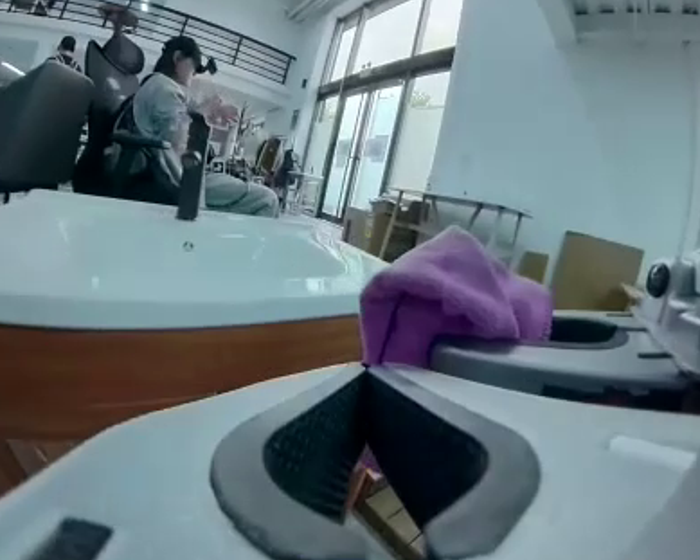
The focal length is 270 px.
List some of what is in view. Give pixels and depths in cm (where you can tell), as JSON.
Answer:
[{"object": "cloth", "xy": [445, 296], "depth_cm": 10.8}, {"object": "seated person", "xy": [166, 130], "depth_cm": 85.6}, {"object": "cabinet", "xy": [114, 380]}]

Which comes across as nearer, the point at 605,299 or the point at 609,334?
the point at 609,334

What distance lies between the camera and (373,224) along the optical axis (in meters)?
2.333

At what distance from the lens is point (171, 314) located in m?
0.197

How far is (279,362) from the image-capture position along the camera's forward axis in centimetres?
28.2

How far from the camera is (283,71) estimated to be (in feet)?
16.236

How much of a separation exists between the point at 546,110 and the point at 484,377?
2.681 m

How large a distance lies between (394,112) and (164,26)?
16.085 ft

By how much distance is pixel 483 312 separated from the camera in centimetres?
10.9

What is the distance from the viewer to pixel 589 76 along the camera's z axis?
134.4 centimetres

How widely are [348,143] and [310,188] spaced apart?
1102mm

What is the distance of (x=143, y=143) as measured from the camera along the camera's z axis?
0.765m

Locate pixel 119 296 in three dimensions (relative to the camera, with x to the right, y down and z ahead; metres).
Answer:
(-0.169, 0.018, 0.171)

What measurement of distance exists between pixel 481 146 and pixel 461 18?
1682 mm

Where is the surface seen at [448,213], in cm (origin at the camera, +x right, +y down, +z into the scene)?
(91.9, -60.2, 236.4)

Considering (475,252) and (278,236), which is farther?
(278,236)

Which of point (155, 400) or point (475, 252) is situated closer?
point (475, 252)

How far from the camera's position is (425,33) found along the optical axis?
2.811 meters
